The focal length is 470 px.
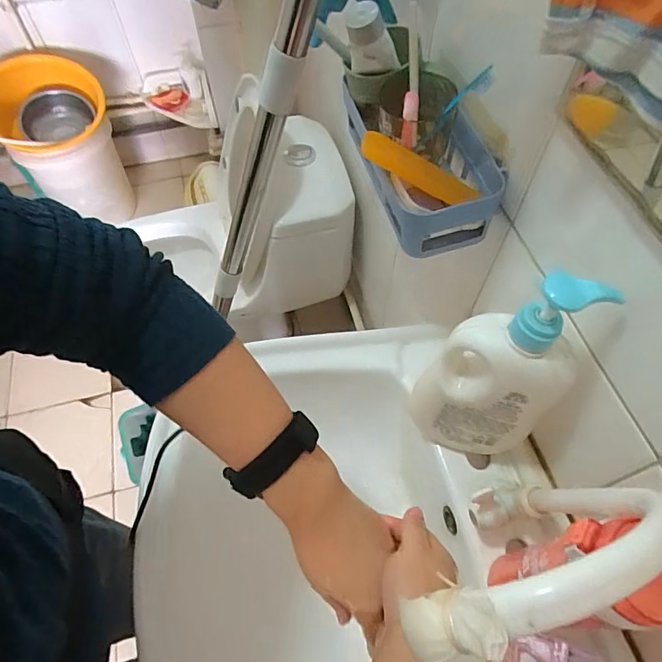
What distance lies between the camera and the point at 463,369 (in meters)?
0.44

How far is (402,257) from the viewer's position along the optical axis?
105.6 centimetres

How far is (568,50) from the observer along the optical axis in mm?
285

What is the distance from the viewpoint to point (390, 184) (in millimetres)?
455

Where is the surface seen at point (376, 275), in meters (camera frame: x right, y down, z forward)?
(0.109, -0.132, 1.119)

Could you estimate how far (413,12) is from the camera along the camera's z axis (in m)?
0.57

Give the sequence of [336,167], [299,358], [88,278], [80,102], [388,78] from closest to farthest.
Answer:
1. [88,278]
2. [388,78]
3. [299,358]
4. [336,167]
5. [80,102]

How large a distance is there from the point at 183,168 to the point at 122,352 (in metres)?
1.90

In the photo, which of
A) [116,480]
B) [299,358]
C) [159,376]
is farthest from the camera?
[116,480]

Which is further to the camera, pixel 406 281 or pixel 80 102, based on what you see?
pixel 80 102

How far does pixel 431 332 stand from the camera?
1.975ft

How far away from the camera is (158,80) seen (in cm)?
173.0

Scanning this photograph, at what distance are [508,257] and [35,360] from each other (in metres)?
1.36

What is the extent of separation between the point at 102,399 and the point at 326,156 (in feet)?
3.19

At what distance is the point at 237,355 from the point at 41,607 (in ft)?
0.77

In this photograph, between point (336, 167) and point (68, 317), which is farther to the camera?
point (336, 167)

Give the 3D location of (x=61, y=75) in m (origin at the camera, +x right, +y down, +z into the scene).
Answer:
(-0.873, -0.827, 1.521)

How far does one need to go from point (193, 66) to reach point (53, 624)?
5.804ft

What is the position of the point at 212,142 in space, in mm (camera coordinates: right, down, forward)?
(-419, -667, 1662)

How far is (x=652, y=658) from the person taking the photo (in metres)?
0.41

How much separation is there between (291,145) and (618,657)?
1.01 meters

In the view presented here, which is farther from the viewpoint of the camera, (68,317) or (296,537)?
(296,537)

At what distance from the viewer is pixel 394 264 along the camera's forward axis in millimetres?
1077
